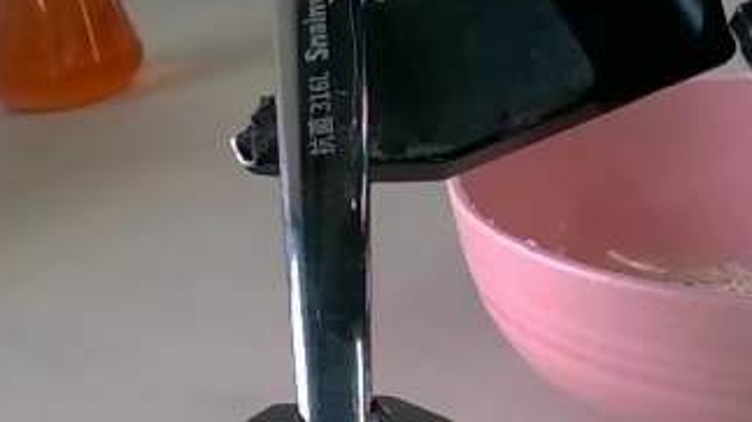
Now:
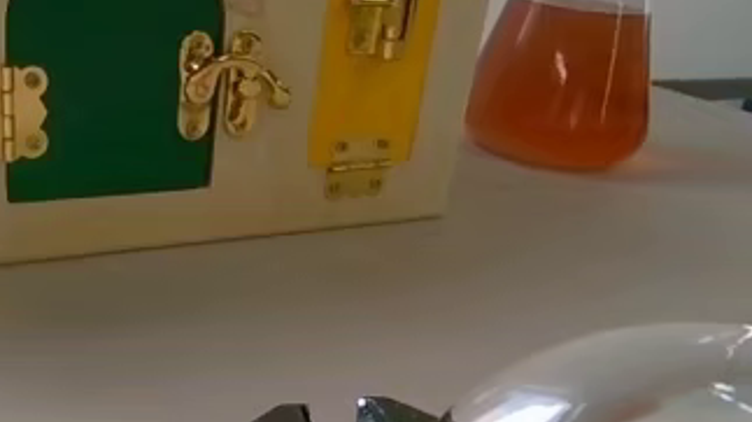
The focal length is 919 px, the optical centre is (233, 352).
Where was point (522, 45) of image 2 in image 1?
[2, 12]
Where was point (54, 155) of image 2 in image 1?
out of view
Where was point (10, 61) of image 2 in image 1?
out of view
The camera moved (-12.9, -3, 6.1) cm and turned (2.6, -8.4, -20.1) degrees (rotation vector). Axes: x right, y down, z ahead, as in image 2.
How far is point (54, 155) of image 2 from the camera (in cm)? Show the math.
Same point in image 1: out of view, so can't triangulate
Estimated depth ≈ 27.5 cm
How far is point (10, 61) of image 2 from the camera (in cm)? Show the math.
Same point in image 1: out of view, so can't triangulate
Estimated depth ≈ 25.5 cm
